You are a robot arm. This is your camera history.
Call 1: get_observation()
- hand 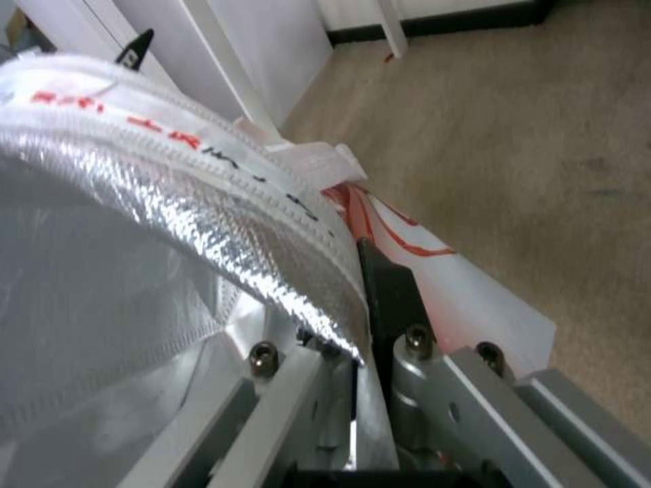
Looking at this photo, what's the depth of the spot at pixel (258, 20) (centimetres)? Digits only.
130.1

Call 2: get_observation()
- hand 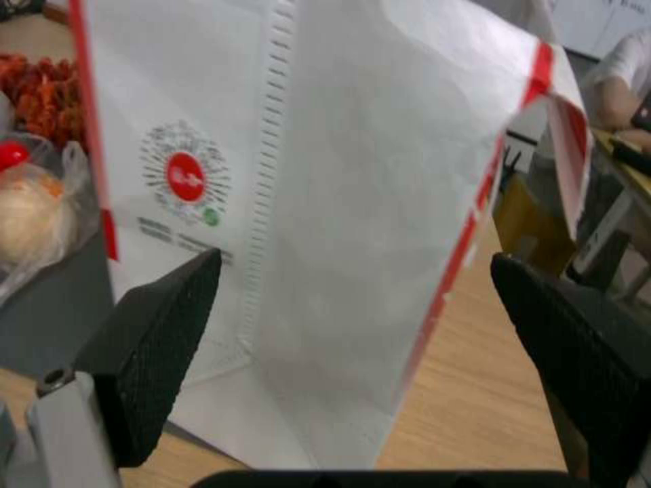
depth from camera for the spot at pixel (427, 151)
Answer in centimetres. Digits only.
11.8

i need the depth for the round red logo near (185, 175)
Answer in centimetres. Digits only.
16.8

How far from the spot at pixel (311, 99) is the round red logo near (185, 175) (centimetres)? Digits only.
7.9

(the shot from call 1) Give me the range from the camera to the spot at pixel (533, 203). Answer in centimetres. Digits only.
63.7

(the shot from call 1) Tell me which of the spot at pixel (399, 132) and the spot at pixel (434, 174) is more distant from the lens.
spot at pixel (399, 132)

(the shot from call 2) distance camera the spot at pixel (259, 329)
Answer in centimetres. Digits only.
20.3

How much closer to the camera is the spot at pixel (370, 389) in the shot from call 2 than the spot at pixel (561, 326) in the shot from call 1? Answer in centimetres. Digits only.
32.9

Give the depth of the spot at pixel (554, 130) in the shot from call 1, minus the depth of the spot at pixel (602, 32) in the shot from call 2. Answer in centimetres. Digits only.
-140.1

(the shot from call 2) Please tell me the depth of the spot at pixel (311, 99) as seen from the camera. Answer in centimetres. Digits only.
12.8

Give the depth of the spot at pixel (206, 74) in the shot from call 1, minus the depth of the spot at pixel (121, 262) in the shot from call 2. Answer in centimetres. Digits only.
107.0

